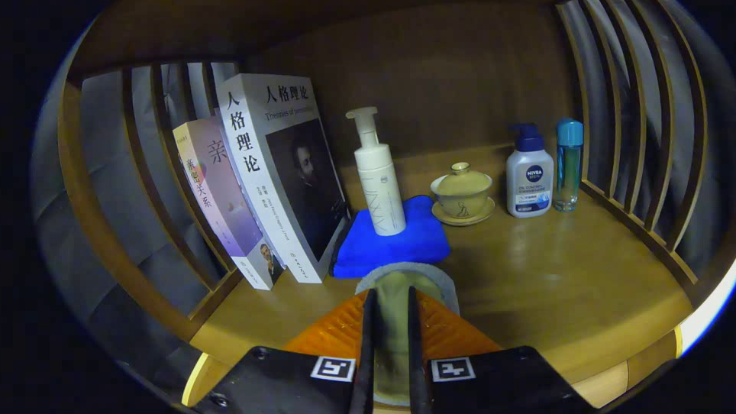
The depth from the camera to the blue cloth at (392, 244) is 28.4cm.
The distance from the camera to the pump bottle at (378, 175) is 28.2cm.
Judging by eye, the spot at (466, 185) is 28.7cm from the camera.
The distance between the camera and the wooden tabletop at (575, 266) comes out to 18.1cm.
